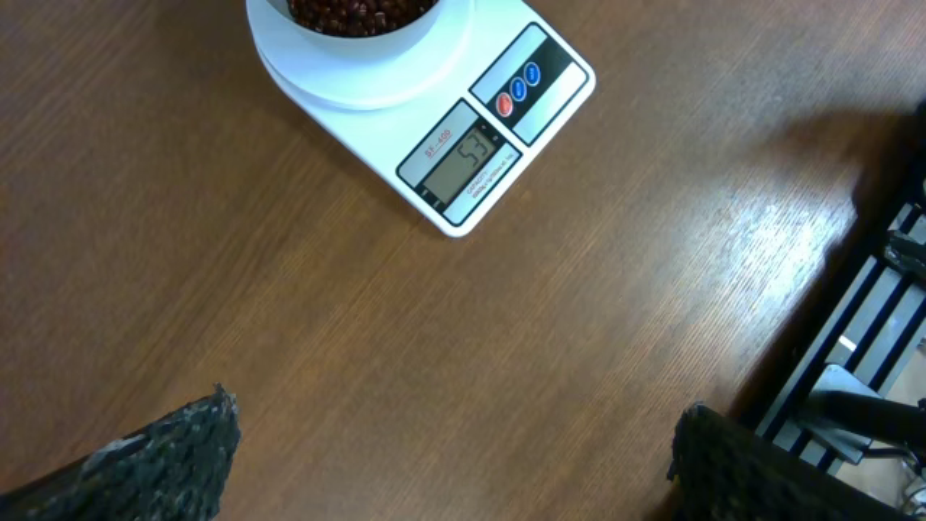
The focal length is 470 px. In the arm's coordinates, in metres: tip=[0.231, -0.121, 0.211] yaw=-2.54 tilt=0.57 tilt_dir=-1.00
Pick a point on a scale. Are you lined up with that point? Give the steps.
Scale: at (444, 96)
Spot straight below the gripper: (454, 348)
Offset right in the image ≈ -0.009 m
Offset up in the image ≈ 0.164 m
Image right, in the arm's axes = (cos(yaw), sin(yaw)) = (cos(-2.54), sin(-2.54)) = (-0.824, -0.566)
Image up, in the arm's axes = (-sin(yaw), cos(yaw)) = (0.566, -0.824)
Move = offset right × image right + offset up × image up = -0.009 × (-0.824, -0.566) + 0.164 × (0.566, -0.824) = (0.100, -0.130) m
New position = tip + move = (0.231, -0.121) + (0.100, -0.130) = (0.331, -0.251) m
Length of the move = √(0.100² + (-0.130)²) = 0.164 m
Lined up (within 0.02 m)? 0.164 ≥ 0.02, so no
